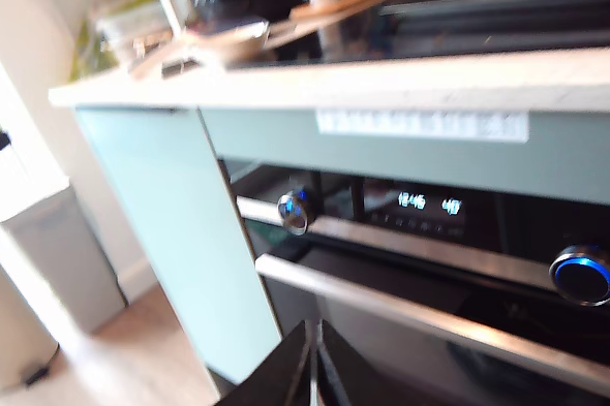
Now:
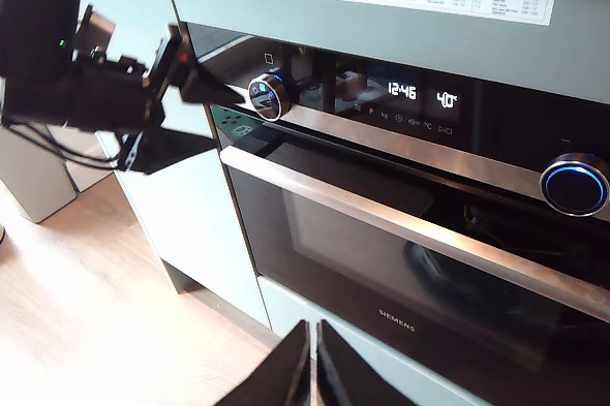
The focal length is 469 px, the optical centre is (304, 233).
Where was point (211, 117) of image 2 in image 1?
[245, 231]
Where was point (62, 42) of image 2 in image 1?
moved
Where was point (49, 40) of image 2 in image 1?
moved
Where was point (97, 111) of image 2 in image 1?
moved
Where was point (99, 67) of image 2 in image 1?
moved
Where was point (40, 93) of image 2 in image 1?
moved
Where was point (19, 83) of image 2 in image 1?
moved
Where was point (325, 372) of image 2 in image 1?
on the gripper
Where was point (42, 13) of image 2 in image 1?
moved
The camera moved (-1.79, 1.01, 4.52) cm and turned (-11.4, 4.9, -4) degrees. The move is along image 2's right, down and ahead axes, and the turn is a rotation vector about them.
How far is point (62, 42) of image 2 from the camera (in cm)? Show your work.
Same point in image 1: it moved, so can't triangulate
Depth ≈ 37.3 cm
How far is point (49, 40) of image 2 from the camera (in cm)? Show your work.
Same point in image 1: it moved, so can't triangulate
Depth ≈ 36.3 cm
